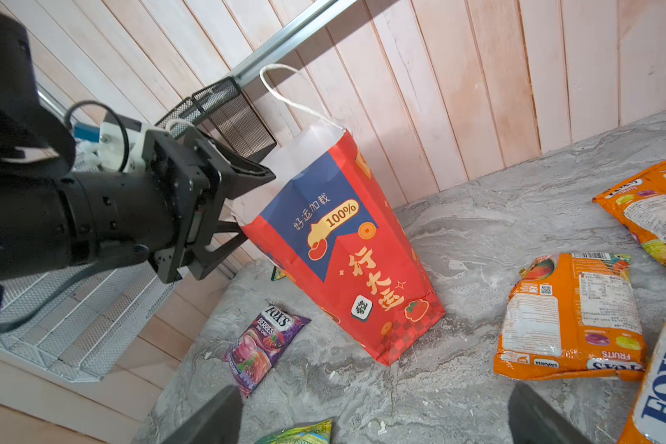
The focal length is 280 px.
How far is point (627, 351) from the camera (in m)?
0.254
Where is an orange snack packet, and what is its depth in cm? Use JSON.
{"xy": [660, 203], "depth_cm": 31.9}
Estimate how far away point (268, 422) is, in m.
0.424
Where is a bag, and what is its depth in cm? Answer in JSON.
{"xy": [320, 220], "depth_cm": 27.6}
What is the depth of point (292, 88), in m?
0.541
